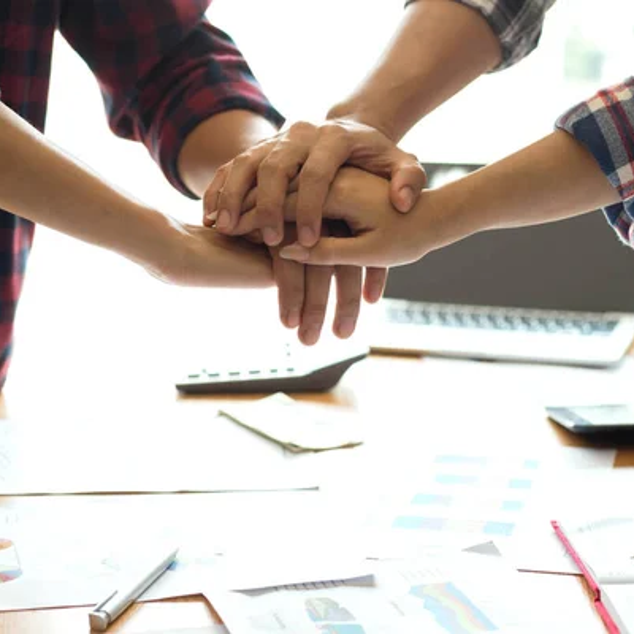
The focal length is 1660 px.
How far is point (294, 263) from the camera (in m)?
1.38
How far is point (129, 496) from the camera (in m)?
1.15
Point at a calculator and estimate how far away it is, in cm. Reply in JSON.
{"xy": [273, 370], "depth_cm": 139.3}
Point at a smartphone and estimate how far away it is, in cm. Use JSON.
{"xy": [606, 419], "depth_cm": 126.2}
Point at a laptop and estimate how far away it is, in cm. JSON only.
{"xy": [519, 294], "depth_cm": 165.1}
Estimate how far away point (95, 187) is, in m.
1.25
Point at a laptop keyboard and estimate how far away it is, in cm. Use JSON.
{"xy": [503, 319], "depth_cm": 161.5}
